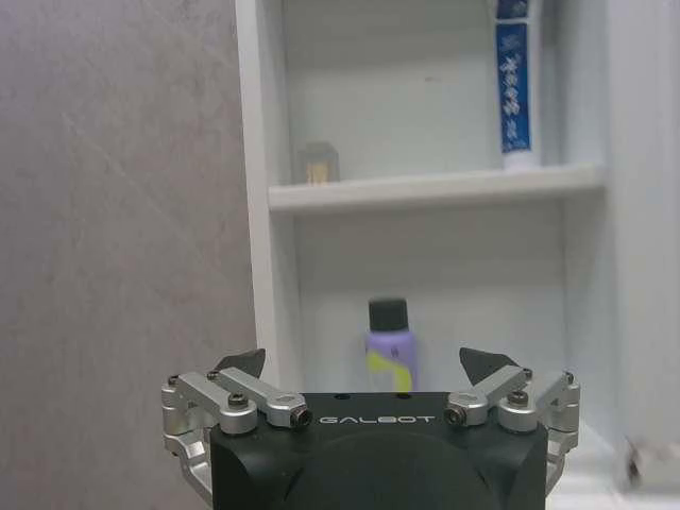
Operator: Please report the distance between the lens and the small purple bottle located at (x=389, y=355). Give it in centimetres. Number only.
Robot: 35.0
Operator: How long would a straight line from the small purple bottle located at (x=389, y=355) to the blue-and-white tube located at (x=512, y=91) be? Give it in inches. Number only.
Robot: 10.2
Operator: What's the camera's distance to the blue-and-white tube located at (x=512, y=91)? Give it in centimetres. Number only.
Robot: 37.2
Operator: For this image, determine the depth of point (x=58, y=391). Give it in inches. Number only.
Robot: 18.9
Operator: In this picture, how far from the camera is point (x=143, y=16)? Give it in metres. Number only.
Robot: 0.452
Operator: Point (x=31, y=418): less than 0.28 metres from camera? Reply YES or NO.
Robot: NO
